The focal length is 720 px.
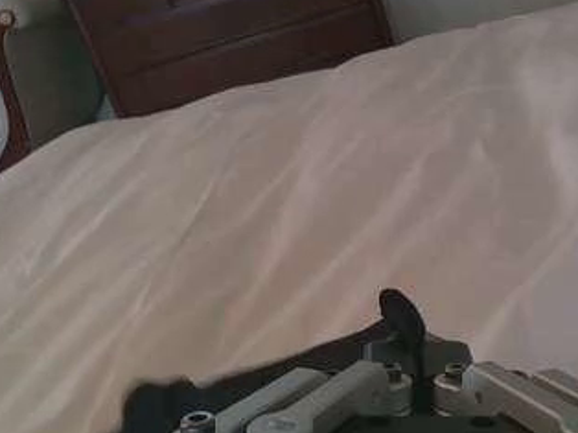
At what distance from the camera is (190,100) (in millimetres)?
2876

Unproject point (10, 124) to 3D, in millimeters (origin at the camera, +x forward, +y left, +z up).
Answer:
(2747, 1003, 338)

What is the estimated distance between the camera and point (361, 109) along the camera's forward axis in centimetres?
94.0

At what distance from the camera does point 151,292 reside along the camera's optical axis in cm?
66.1

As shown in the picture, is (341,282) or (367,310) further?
(341,282)

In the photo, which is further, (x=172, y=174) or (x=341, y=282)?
(x=172, y=174)

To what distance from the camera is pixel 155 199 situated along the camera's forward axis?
0.882 metres

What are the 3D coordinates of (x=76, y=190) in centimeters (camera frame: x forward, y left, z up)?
(107.3, 29.9, 3.8)

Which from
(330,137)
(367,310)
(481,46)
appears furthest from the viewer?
(481,46)

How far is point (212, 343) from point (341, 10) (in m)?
2.270

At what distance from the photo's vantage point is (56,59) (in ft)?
9.653

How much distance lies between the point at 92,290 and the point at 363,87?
511 millimetres

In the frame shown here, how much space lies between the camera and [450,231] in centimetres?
58.6

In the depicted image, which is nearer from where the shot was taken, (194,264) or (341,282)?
(341,282)

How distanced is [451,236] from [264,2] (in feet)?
7.430

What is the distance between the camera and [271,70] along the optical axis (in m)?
2.783

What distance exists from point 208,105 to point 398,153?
0.518 metres

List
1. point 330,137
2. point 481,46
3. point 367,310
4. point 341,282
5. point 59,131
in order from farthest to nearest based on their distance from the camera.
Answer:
point 59,131
point 481,46
point 330,137
point 341,282
point 367,310

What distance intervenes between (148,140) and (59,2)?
1.912 metres

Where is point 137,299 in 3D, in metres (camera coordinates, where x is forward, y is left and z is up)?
(0.660, 0.131, -0.073)

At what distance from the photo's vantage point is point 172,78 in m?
2.865

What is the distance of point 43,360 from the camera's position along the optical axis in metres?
0.628

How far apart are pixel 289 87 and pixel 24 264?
521mm
